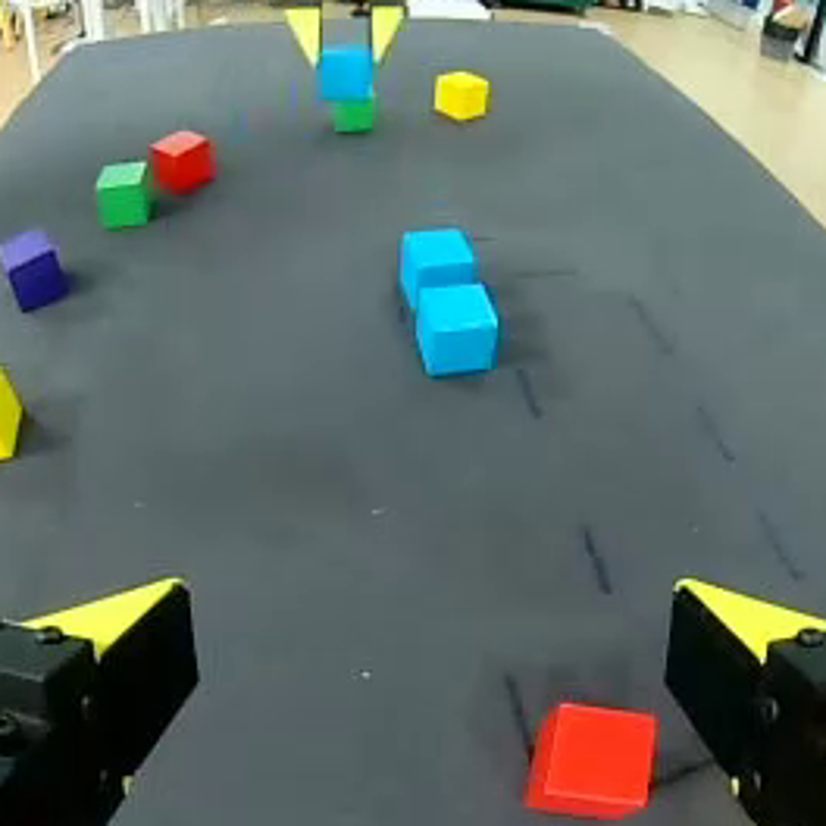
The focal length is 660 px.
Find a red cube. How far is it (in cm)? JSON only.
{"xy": [592, 758], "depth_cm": 15.9}
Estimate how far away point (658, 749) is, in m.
0.187
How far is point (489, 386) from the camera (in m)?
0.304
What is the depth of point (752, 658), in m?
0.076
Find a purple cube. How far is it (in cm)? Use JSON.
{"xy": [35, 273], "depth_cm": 30.2}
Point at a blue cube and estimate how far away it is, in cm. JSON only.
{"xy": [458, 317], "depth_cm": 29.3}
